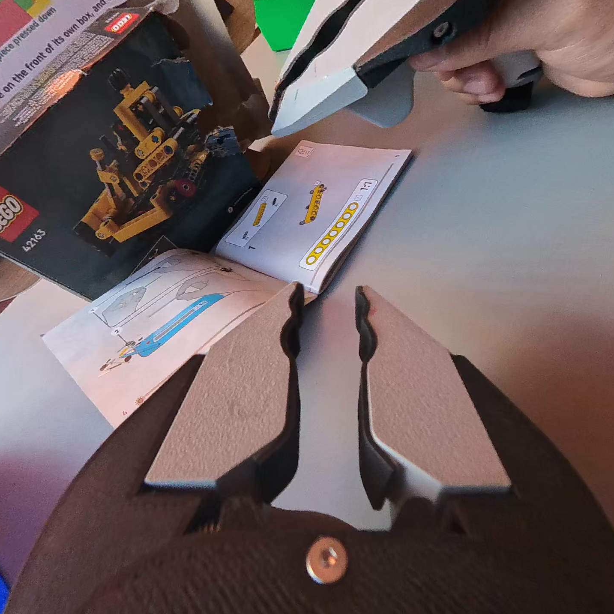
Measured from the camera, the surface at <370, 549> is 4.9 centimetres away.
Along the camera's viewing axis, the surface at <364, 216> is 22.1 centimetres out.
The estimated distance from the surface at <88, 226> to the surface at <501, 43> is 22.9 centimetres.
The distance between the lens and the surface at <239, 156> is 25.2 centimetres.
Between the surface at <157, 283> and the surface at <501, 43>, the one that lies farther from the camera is the surface at <157, 283>.
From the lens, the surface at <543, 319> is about 14.8 centimetres away.
